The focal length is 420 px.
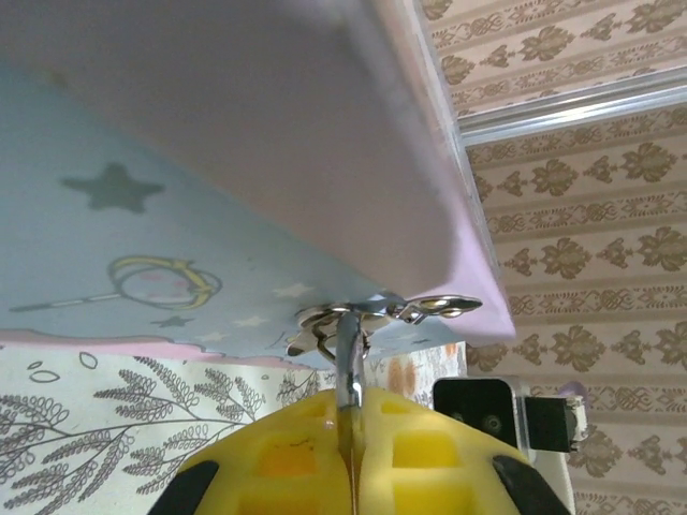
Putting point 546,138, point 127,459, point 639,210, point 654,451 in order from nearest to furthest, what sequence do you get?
point 127,459 < point 654,451 < point 639,210 < point 546,138

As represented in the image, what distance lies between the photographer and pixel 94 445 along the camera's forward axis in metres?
0.10

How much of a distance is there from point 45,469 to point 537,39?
0.70 m

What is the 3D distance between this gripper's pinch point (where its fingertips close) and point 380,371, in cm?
20.1

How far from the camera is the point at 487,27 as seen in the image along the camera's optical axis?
567mm

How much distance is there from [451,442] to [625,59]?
75.6 cm

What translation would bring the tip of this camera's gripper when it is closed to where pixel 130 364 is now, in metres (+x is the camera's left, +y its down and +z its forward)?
(0.061, -0.005, 0.019)

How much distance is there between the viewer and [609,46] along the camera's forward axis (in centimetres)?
59.9

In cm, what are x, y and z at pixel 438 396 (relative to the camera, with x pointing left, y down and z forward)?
(-4.5, 6.8, 20.6)

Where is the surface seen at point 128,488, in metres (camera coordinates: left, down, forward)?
(0.057, 0.061, 0.109)

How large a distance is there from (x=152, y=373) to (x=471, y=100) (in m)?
0.72

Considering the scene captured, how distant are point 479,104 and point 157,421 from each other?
29.19 inches

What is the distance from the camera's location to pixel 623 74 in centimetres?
65.0

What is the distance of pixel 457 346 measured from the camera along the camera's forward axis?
22.75 inches

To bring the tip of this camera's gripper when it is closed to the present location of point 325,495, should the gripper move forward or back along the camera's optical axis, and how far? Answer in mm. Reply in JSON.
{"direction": "back", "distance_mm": 38}

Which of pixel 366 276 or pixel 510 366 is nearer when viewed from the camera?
pixel 366 276

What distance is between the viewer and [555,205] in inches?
27.14

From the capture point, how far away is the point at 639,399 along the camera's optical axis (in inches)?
22.72

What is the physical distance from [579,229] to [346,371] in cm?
70.0

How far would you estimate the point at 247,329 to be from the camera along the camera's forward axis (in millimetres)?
107

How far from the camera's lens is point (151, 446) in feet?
0.38

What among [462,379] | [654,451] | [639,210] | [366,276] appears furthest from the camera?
[639,210]

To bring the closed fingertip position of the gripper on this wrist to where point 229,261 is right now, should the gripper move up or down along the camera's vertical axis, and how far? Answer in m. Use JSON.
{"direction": "up", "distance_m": 0.034}

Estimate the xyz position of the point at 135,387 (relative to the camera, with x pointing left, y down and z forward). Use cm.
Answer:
(5.8, 3.6, 11.4)

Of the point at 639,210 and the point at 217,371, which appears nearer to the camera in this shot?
the point at 217,371

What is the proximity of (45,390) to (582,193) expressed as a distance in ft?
2.46

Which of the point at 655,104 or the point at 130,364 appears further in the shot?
the point at 655,104
